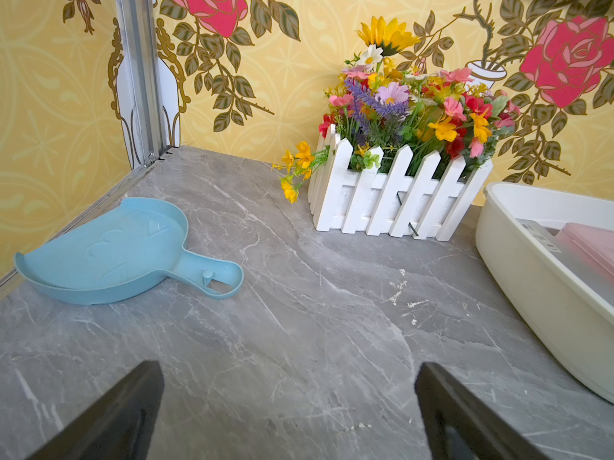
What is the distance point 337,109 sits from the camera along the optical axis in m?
0.32

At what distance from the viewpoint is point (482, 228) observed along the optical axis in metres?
0.38

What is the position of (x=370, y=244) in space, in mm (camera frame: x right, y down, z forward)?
(82, 17, 368)

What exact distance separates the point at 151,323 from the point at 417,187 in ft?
1.06

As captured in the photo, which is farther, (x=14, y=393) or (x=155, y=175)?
(x=155, y=175)

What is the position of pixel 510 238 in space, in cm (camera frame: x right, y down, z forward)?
(22.0, 0.8, 31.6)

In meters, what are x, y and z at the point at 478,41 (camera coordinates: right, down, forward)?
(0.257, -0.267, 0.426)

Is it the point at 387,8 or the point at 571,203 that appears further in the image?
the point at 571,203

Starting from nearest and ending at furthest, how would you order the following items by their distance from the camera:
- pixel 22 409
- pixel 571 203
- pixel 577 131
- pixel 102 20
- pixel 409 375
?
pixel 22 409
pixel 409 375
pixel 102 20
pixel 571 203
pixel 577 131

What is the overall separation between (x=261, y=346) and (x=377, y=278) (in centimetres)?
15.7

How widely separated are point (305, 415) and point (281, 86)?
441 mm

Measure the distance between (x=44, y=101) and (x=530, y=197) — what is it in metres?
0.64

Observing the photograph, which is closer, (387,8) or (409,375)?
(409,375)

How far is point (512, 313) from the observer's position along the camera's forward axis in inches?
12.68

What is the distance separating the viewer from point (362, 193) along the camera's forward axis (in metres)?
0.34

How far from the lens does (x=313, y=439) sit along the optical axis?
186 mm

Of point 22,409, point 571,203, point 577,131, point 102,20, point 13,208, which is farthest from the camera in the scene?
point 577,131

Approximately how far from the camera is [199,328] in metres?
0.23

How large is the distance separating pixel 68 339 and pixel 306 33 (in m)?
0.47

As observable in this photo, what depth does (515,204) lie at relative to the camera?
42.2 cm

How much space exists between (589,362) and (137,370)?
1.104ft

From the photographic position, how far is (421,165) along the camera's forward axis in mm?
331

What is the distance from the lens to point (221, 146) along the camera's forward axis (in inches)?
20.12
